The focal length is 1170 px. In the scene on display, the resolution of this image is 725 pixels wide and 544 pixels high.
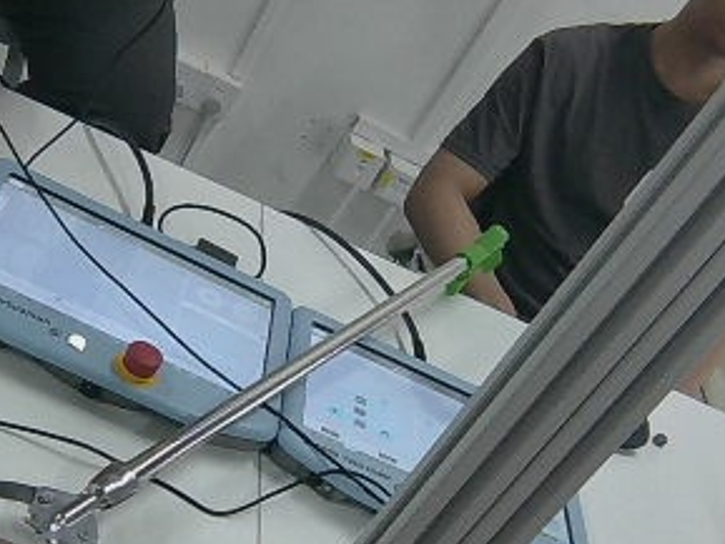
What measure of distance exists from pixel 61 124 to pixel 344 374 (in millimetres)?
404

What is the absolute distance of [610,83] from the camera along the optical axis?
1.71 metres

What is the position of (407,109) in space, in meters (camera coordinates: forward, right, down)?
(2.574, 0.095, -0.350)

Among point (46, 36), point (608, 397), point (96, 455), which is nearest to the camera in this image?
point (608, 397)

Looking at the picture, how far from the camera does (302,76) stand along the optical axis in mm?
2504

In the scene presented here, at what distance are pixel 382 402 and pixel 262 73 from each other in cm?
157.3

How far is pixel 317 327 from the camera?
3.537 ft

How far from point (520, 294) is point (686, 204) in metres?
1.28

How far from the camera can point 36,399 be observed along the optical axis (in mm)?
838

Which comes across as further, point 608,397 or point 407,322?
point 407,322

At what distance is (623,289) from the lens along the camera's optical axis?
1.604 ft

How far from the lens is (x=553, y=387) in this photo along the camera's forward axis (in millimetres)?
520

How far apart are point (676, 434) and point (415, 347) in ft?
1.22

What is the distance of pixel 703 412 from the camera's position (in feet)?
4.72

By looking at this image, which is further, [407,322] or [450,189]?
[450,189]

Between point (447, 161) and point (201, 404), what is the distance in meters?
0.93

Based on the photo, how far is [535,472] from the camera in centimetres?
54.2

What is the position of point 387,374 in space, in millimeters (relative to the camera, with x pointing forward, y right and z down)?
(1066, 23, 94)

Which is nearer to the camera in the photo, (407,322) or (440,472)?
(440,472)

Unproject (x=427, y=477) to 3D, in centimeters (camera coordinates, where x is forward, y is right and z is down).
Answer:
(55.7, 3.1, 9.8)

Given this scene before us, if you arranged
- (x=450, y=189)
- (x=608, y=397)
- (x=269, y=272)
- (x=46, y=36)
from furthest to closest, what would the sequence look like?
(x=450, y=189) > (x=46, y=36) > (x=269, y=272) > (x=608, y=397)

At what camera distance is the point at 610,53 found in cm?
171.0

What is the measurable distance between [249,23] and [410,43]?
338mm
